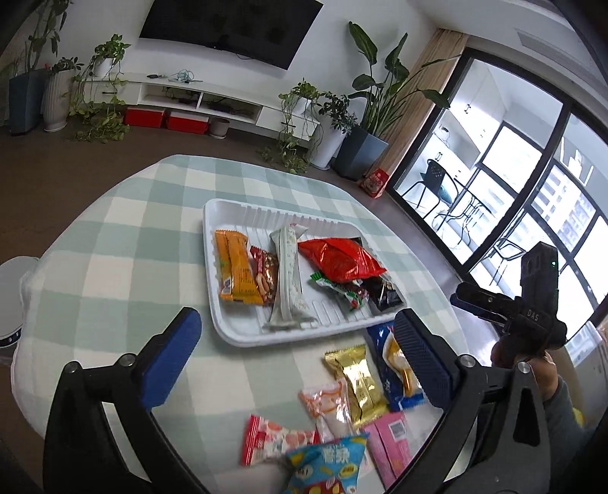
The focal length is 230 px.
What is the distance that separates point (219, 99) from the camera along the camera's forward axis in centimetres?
165.3

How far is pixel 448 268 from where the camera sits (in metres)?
1.999

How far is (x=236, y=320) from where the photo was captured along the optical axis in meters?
0.225

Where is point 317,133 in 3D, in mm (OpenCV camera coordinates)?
(188, -1021, 2004)

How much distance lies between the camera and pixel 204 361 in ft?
0.597

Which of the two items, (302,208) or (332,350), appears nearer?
(332,350)

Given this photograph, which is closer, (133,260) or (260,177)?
(133,260)

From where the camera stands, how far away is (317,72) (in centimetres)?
178.3

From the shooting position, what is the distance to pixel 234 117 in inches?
65.14

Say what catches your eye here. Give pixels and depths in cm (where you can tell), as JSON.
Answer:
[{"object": "orange packet", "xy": [234, 272], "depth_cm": 23.2}, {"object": "long white packet", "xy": [289, 277], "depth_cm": 24.8}, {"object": "white tray", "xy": [243, 334]}, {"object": "black packet", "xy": [386, 295], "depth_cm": 31.7}, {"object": "gold packet", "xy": [359, 380], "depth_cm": 20.7}, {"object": "red bag", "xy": [338, 260], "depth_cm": 30.8}]

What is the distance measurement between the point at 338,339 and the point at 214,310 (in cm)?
15.3

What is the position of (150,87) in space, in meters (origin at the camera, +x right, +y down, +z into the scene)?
(-1.198, -1.280, 1.321)

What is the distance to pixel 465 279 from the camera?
1.925m

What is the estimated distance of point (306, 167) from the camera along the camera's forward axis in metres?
1.994

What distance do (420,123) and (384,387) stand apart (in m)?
2.732

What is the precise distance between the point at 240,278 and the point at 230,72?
2.083 meters

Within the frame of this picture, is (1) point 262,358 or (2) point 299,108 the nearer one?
(1) point 262,358

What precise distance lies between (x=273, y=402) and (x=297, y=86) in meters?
2.129
